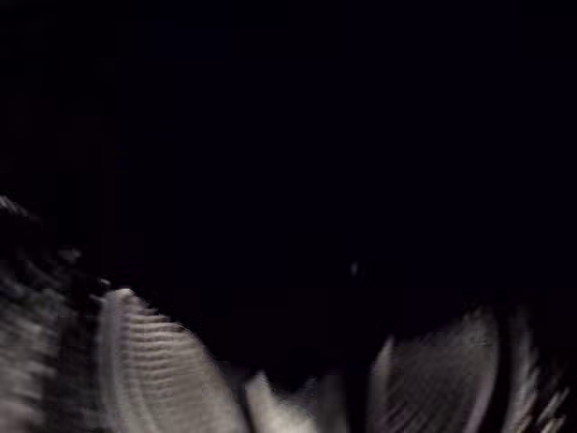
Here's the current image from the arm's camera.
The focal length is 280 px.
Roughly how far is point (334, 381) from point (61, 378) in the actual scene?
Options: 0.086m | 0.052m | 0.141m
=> 0.052m
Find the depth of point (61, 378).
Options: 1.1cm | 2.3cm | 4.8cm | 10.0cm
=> 4.8cm
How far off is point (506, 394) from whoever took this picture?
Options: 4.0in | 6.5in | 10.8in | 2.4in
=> 2.4in
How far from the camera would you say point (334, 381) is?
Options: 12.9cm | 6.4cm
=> 6.4cm
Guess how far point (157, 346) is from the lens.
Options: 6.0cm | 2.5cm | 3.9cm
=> 6.0cm
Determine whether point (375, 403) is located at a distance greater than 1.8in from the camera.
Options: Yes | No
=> Yes
